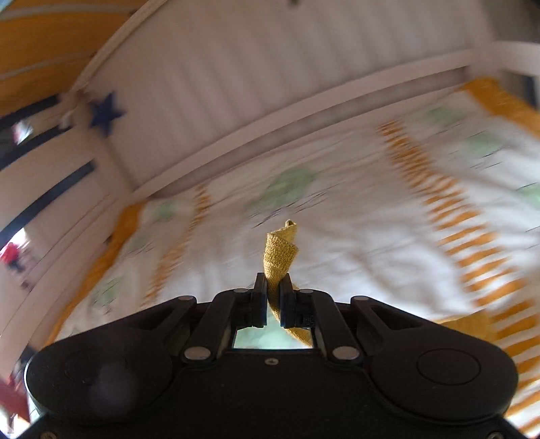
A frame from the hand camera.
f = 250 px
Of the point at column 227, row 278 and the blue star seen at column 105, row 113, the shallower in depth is the point at column 227, row 278.
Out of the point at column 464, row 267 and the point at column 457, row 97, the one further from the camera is the point at column 457, row 97.
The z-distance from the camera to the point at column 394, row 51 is 71.3 cm.
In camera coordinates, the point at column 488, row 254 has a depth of 27.7 cm.
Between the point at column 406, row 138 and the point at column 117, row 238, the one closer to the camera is the point at column 406, row 138.
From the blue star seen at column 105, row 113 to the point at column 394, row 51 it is 135.1 cm.
